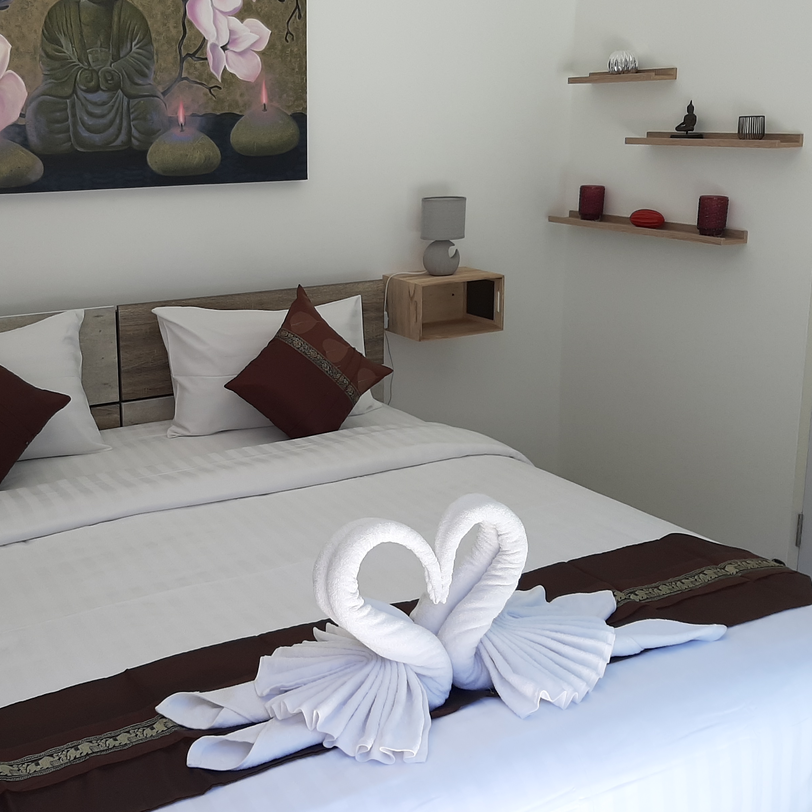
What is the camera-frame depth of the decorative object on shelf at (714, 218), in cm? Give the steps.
Edges: (713, 195), (713, 236)
Actual span across the line of sight ≈ 13.0 cm
Span in the image = 236 - 195 = 41 px
Focal length ≈ 1020 px
Distance from the camera = focal length × actual span / span in the image = 1020 × 13.0 / 41 = 323.4 cm
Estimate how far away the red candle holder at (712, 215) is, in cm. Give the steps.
Edges: (712, 195), (712, 236)
Actual span across the line of sight ≈ 13.0 cm
Span in the image = 236 - 195 = 41 px
Distance from the camera = focal length × actual span / span in the image = 1020 × 13.0 / 41 = 323.4 cm
